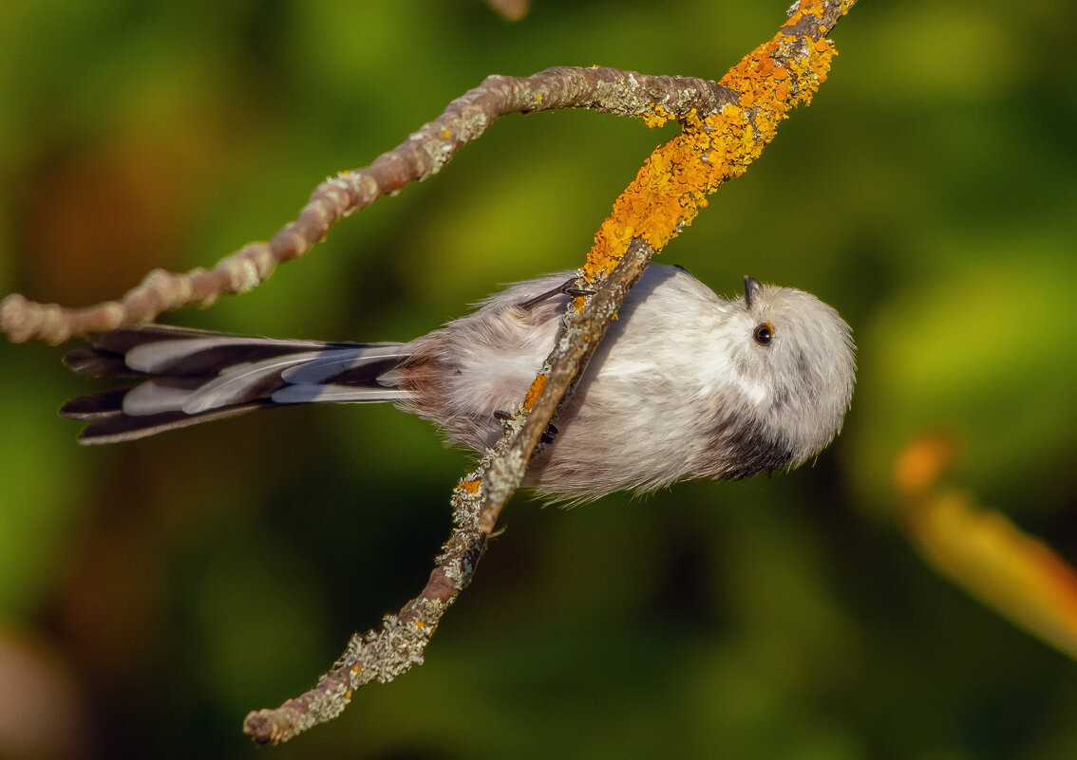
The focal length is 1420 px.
Looking through the camera, the bird near 490,361 is about 27.4 cm away.
The depth of the spot at 343,347 is 28.1 cm.
As the crow flies, the bird near 490,361 to the spot at 481,287 is 2.1 cm.
A straight line from the spot at 575,621 to the spot at 343,347 would be 7.2 cm long.
The estimated depth of the spot at 802,323 from the camera is 26.0 cm.
The z-distance from the camera to the spot at 481,287 is 28.9 cm.
